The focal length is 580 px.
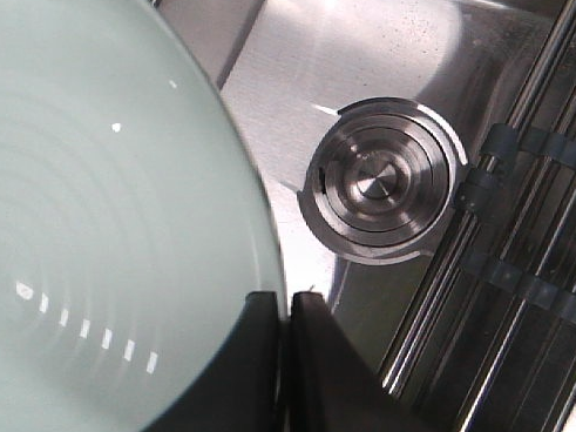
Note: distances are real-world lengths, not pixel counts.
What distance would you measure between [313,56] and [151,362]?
0.413 meters

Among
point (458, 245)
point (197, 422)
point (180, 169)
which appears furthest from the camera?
point (458, 245)

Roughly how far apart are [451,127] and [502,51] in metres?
0.072

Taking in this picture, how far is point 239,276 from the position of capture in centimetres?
12.6

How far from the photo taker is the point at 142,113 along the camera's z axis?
13.3 centimetres

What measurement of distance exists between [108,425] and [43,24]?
9.9cm

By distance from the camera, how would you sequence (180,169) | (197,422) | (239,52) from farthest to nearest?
(239,52) → (180,169) → (197,422)

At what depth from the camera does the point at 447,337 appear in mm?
380

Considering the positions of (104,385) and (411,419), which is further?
(104,385)

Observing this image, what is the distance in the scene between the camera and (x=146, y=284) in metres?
0.139

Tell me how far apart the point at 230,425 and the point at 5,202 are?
0.360ft

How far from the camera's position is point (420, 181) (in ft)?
1.537

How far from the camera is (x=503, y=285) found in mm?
312

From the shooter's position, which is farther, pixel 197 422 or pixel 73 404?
pixel 73 404

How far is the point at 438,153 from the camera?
0.465m

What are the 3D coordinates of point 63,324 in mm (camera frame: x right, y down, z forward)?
(-57, 28, 150)

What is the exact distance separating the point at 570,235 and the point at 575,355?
0.234 feet

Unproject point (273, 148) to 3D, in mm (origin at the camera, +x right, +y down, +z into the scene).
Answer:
(-12, -60, 508)

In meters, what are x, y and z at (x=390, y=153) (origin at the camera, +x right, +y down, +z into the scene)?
(0.084, -0.052, 0.477)

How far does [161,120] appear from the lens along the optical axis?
13.0cm

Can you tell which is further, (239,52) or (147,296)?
(239,52)

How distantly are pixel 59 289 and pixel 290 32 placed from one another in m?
0.419

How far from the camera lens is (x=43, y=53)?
0.465 ft
